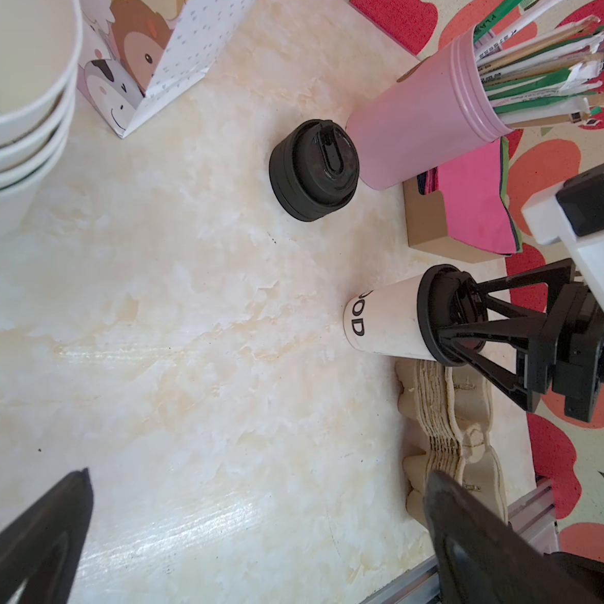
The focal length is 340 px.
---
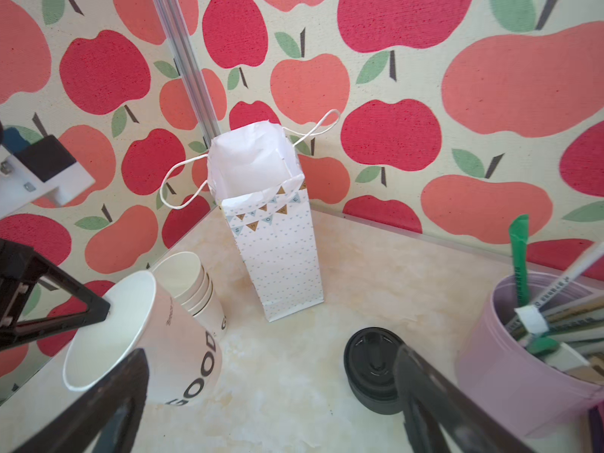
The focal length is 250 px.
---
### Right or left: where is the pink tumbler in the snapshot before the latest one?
right

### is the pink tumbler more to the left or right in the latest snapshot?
right

